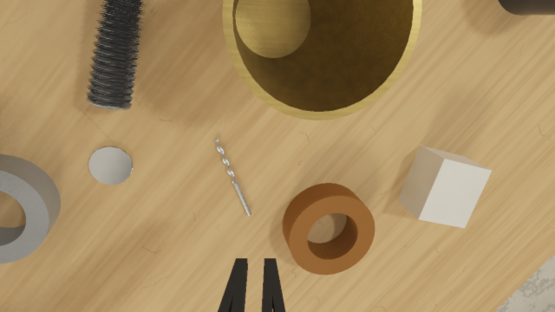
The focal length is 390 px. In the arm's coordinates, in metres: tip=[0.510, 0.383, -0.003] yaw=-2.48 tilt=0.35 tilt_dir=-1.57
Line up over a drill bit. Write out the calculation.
Drill bit: at (234, 179)
Going straight down, the gripper lands at: (233, 177)
Error right in the image ≈ 0.001 m
Error up in the image ≈ -0.002 m
Image right, in the arm's axes = (cos(yaw), sin(yaw)) = (cos(-2.48), sin(-2.48)) = (-0.789, -0.614)
Image up, in the arm's axes = (-sin(yaw), cos(yaw)) = (0.614, -0.789)
Move = error right · image right + error up · image up = 0.001 · (-0.789, -0.614) + (-0.002) · (0.614, -0.789) = (-0.002, 0.001) m
Target = tip + move = (0.510, 0.383) + (-0.002, 0.001) = (0.508, 0.384) m
Length of the move = √((-0.002)² + 0.001²) = 0.002 m
Already lined up (within 0.02 m)? 0.002 < 0.02, so yes
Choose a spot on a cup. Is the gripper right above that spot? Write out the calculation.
Cup: at (320, 51)
Going straight down, the gripper lands at: (233, 177)
Error right in the image ≈ 0.042 m
Error up in the image ≈ 0.071 m
Image right, in the arm's axes = (cos(yaw), sin(yaw)) = (cos(-2.48), sin(-2.48)) = (-0.789, -0.614)
Image up, in the arm's axes = (-sin(yaw), cos(yaw)) = (0.614, -0.789)
Move = error right · image right + error up · image up = 0.042 · (-0.789, -0.614) + 0.071 · (0.614, -0.789) = (0.010, -0.082) m
Target = tip + move = (0.510, 0.383) + (0.010, -0.082) = (0.520, 0.301) m
Length of the move = √(0.010² + (-0.082)²) = 0.083 m
Lined up (within 0.02 m)? 0.083 ≥ 0.02, so no
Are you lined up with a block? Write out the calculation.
Block: at (443, 187)
Going straight down, the gripper lands at: (233, 177)
Error right in the image ≈ 0.122 m
Error up in the image ≈ -0.009 m
Image right, in the arm's axes = (cos(yaw), sin(yaw)) = (cos(-2.48), sin(-2.48)) = (-0.789, -0.614)
Image up, in the arm's axes = (-sin(yaw), cos(yaw)) = (0.614, -0.789)
Move = error right · image right + error up · image up = 0.122 · (-0.789, -0.614) + (-0.009) · (0.614, -0.789) = (-0.102, -0.068) m
Target = tip + move = (0.510, 0.383) + (-0.102, -0.068) = (0.408, 0.315) m
Length of the move = √((-0.102)² + (-0.068)²) = 0.123 m
Lined up (within 0.02 m)? 0.123 ≥ 0.02, so no
